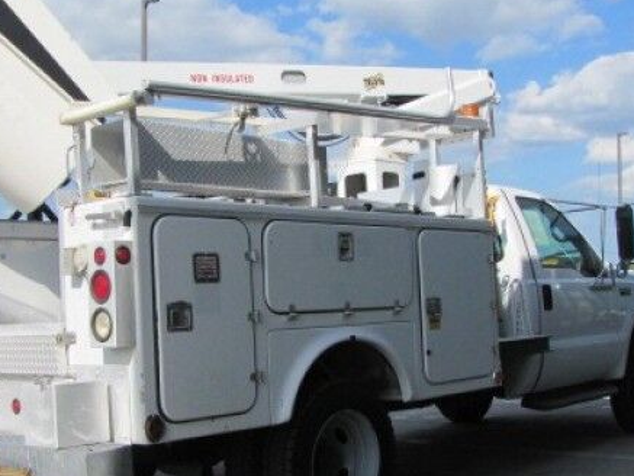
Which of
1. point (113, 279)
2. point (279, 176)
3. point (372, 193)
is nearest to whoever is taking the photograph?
point (113, 279)

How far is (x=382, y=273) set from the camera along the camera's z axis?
6.12 meters

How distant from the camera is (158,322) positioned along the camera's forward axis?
15.9 feet

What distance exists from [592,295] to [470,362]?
236 centimetres

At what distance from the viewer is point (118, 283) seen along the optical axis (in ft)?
15.6

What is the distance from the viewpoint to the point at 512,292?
7864 mm

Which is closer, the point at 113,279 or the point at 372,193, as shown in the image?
the point at 113,279

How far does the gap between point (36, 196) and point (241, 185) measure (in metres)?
1.65

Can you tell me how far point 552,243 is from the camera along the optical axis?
336 inches

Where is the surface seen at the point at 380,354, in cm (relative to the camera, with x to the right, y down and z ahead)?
(39, 71, 615)

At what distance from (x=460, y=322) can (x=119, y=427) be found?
2.75m

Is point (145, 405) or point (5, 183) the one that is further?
point (5, 183)

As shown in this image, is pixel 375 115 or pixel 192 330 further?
pixel 375 115

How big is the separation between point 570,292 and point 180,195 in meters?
4.20

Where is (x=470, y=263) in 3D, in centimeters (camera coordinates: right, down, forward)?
(104, 18, 692)

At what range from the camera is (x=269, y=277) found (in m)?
5.38

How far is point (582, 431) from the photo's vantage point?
1030cm

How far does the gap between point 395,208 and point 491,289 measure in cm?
107

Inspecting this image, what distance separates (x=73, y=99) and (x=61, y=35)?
467 millimetres

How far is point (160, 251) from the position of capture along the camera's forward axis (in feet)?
16.0

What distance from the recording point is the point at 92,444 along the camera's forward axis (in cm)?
478

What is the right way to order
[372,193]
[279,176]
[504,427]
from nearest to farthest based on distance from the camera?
[279,176] → [372,193] → [504,427]

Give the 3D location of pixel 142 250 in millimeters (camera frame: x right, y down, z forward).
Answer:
(-832, 59, 4799)
